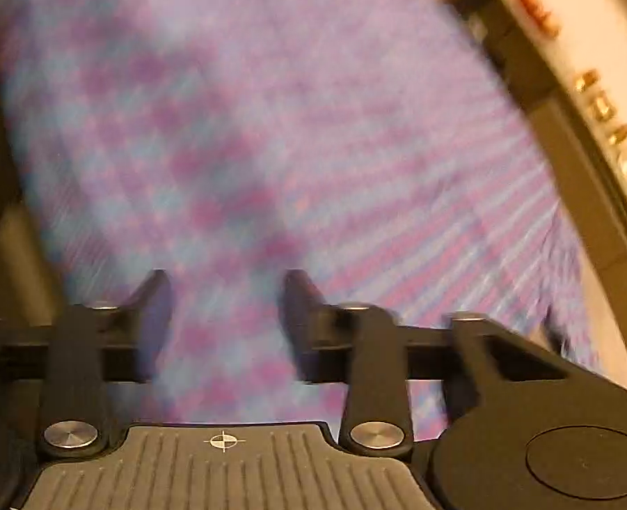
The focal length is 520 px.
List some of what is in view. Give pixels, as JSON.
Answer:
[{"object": "plaid shirt", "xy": [274, 88]}, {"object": "table", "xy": [9, 244]}]

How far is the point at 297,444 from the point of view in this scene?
0.223 ft

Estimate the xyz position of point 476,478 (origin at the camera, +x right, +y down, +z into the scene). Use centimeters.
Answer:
(2.2, 2.9, 6.1)

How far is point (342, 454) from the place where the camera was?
0.066 metres

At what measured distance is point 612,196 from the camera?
4.848ft

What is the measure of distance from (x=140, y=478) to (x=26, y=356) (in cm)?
3.6

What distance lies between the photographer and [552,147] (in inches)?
60.18

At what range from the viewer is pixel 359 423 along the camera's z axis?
0.230ft

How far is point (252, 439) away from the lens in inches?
2.66

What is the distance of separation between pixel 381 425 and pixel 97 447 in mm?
38

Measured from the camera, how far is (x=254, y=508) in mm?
57

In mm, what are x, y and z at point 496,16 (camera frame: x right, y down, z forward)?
(693, -826, 1660)

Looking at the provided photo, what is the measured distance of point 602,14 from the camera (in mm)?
1554
